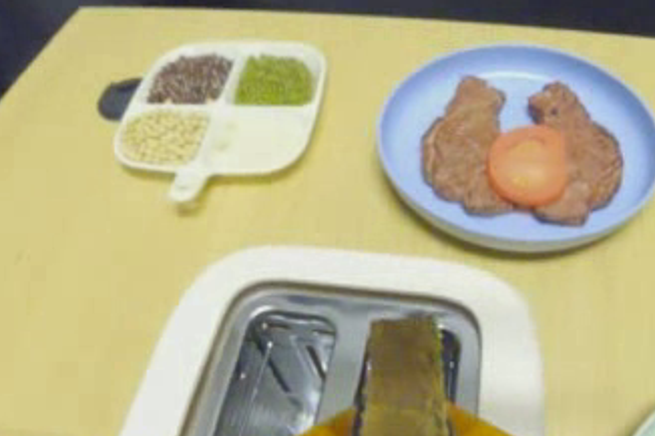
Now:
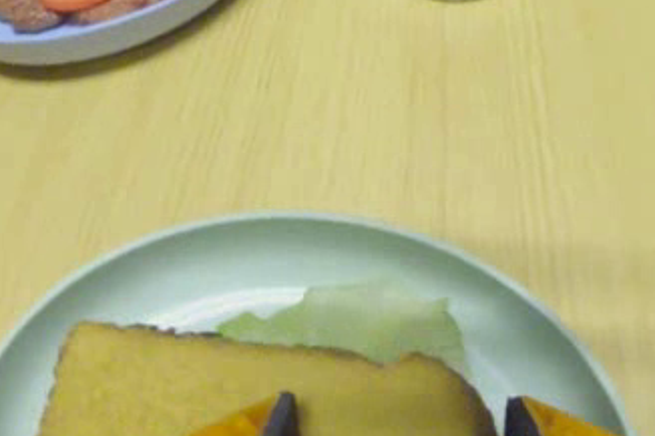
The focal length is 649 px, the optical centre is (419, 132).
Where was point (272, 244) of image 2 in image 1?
out of view
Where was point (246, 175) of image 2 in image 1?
out of view
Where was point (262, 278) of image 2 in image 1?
out of view
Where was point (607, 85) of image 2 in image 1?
out of view
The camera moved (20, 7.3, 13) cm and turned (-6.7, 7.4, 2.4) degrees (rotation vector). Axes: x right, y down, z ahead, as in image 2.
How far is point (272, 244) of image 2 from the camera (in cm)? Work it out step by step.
Match in image 1: out of view, so can't triangulate
Depth by eye: about 20.3 cm
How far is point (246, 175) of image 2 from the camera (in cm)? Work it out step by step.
Match in image 1: out of view, so can't triangulate
Depth by eye: about 25.1 cm
